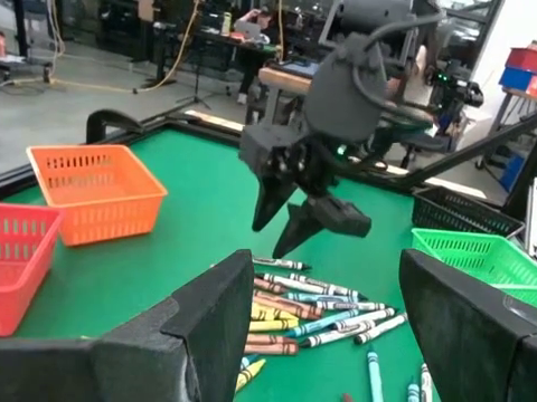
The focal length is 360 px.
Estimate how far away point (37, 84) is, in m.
2.80
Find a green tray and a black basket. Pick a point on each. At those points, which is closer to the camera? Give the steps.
Green tray: at (484, 256), depth ≈ 47.6 cm
Black basket: at (448, 211), depth ≈ 53.5 cm
Compare the depths: 47.6 < 53.5
Closer to the camera: green tray
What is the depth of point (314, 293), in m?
0.39
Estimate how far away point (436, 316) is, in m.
0.08
